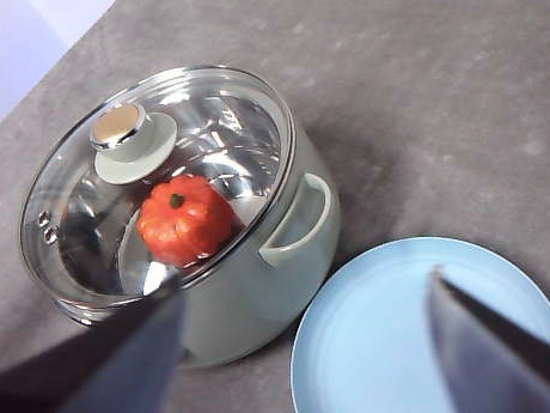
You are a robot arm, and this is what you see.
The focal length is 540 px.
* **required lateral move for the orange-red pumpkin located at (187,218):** Left
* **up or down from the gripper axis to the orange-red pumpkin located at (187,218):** Down
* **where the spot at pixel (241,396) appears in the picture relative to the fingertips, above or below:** Below
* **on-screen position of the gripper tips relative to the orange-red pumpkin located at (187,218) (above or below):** Below
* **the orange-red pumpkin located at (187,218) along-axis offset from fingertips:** 29.4 centimetres
